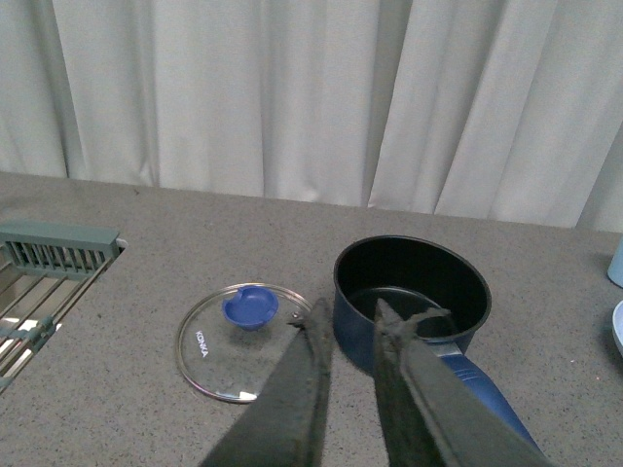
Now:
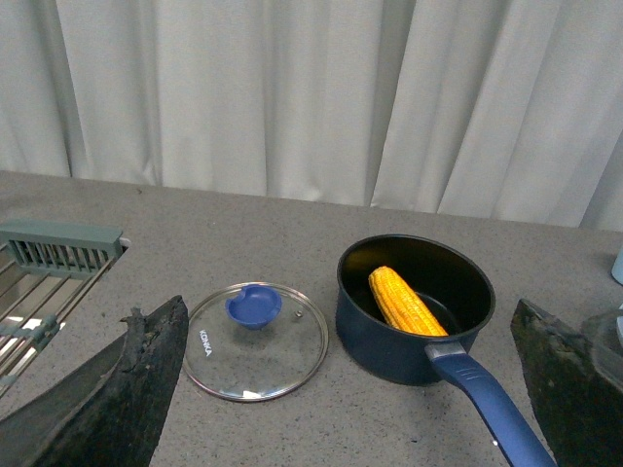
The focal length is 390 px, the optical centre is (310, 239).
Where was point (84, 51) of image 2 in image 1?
[80, 51]
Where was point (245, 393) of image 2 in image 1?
[242, 394]
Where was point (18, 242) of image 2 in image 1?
[15, 243]
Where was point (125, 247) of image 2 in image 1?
[121, 248]
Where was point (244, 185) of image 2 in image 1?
[242, 186]
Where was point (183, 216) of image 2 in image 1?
[180, 217]
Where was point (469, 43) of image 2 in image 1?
[466, 44]
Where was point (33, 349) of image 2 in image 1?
[29, 351]
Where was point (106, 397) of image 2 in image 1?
on the gripper
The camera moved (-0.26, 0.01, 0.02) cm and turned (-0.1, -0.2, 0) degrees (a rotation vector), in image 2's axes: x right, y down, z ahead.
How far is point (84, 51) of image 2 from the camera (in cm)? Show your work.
In image 1: (80, 51)
Lens distortion: small
Corrected for the turn = (80, 51) rotated by (0.1, 0.2, 0) degrees = (82, 51)
Parallax in x = 82 − 84 = -2 px, too small to triangulate
Depth by eye ≈ 61.2 cm
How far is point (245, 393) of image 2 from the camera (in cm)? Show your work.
In image 1: (242, 394)
Lens distortion: small
Corrected for the turn = (242, 394) rotated by (0.1, 0.2, 0) degrees = (243, 393)
Parallax in x = 243 − 245 = -2 px, too small to triangulate
Depth by eye ≈ 38.7 cm
